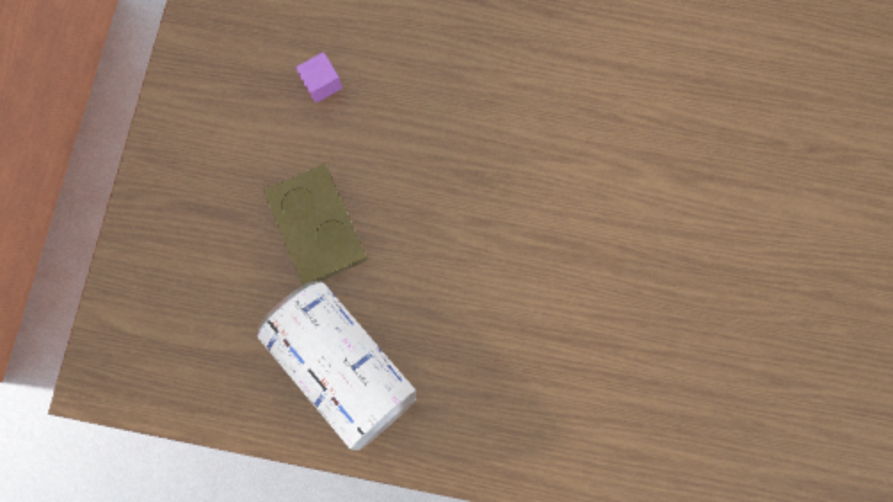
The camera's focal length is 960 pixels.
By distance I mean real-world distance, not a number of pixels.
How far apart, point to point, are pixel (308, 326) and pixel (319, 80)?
21.5 cm

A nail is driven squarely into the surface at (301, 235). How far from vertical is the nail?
0°

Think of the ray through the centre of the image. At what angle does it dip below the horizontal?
80°

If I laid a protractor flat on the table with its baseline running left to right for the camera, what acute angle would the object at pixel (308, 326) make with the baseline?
49°

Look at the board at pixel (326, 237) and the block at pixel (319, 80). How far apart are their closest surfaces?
5.9 cm

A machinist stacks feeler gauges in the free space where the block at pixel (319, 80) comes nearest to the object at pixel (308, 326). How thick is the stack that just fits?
16.2 cm

